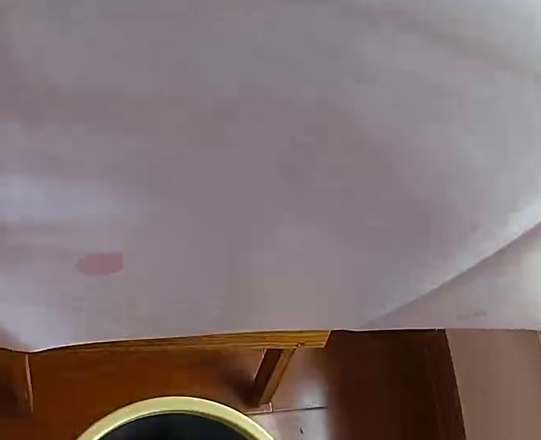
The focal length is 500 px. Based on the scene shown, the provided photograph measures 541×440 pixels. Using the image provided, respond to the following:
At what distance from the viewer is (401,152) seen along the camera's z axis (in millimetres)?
87

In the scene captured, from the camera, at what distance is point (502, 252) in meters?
0.127

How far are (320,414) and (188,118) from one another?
0.727 meters

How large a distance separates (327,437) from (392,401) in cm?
15.2

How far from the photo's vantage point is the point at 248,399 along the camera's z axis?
0.691m

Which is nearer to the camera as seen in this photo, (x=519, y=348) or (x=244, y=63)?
(x=244, y=63)

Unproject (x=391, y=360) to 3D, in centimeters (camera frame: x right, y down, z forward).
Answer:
(22.1, 23.4, 83.6)

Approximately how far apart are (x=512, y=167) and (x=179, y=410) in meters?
0.388

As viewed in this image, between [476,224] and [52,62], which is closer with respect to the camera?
[52,62]

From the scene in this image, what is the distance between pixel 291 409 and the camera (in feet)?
2.319

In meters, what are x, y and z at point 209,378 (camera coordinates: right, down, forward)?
(-0.086, 0.230, 0.687)

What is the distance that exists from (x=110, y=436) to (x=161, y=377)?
26.4 cm

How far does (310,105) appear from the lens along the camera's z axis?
0.242 feet

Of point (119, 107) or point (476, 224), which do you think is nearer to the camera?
point (119, 107)

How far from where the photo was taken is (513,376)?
64.6cm

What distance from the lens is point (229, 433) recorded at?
17.06 inches

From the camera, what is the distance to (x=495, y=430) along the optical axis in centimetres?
66.1

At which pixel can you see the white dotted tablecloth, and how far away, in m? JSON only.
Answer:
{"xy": [55, 95], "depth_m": 0.062}
